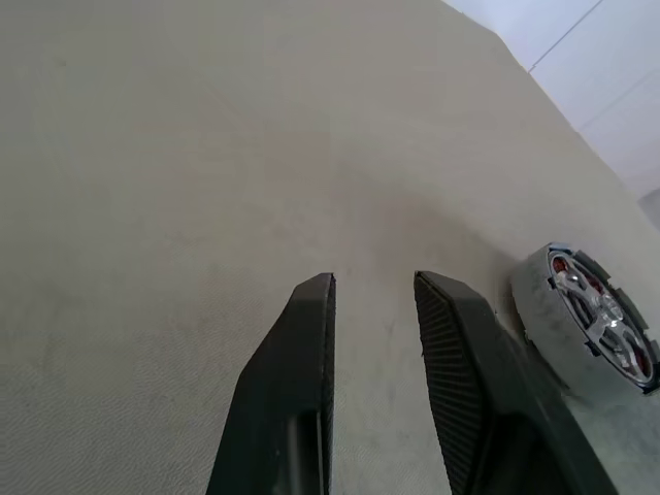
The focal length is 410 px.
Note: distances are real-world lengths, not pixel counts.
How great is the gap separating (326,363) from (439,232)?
0.186m

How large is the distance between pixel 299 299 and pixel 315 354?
0.057 feet

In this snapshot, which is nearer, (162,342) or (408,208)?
(162,342)

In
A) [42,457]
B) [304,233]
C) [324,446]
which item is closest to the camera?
[324,446]

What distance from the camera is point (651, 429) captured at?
240 millimetres

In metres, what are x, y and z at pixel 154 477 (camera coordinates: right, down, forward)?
(-0.046, 0.059, 0.103)

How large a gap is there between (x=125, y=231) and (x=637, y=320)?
293 millimetres

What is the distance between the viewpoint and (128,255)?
0.433 ft

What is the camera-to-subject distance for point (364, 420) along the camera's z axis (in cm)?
14.4

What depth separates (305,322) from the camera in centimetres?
7.5

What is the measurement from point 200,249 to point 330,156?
0.103 meters

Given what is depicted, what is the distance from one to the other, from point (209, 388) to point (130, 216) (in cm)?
6.6

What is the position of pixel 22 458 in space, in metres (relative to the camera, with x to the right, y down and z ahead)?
(-0.073, 0.049, 0.093)

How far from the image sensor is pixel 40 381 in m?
0.103

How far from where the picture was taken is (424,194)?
25.6 cm

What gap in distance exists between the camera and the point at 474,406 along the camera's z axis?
6.2 cm

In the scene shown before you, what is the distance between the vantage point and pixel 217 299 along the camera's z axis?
141mm

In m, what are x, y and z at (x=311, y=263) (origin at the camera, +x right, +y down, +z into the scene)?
(-0.008, 0.005, 0.174)

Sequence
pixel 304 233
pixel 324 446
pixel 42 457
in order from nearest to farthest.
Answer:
pixel 324 446 → pixel 42 457 → pixel 304 233

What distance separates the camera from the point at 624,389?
200mm

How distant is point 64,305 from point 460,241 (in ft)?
0.672

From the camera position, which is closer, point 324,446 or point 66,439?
point 324,446
